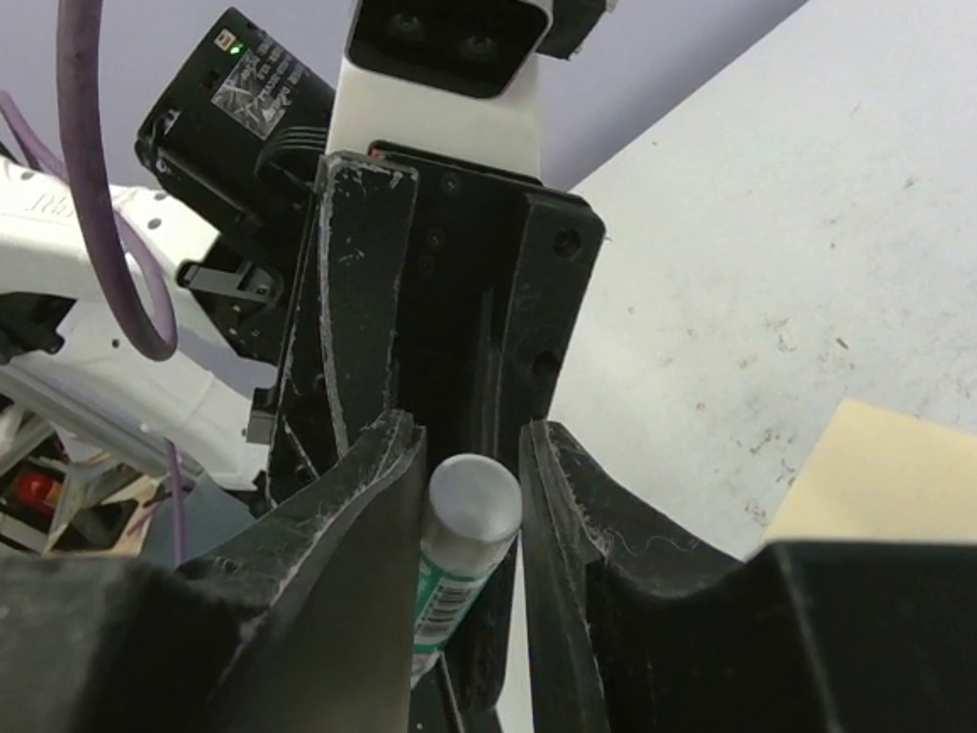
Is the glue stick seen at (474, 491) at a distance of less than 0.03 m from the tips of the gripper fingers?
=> yep
